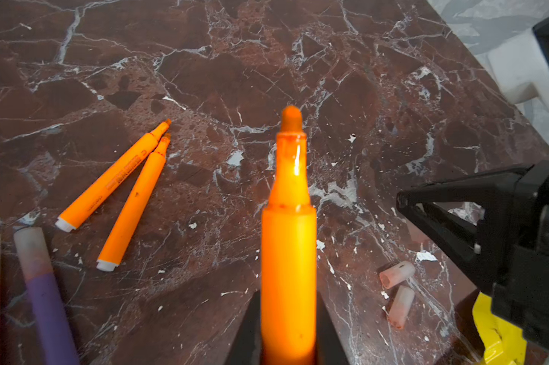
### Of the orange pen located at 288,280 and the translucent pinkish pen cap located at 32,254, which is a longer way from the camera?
the translucent pinkish pen cap

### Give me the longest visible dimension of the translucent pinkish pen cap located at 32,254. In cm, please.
roughly 3.5 centimetres

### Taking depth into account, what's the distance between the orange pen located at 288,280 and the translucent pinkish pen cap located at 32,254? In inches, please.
roughly 8.8 inches

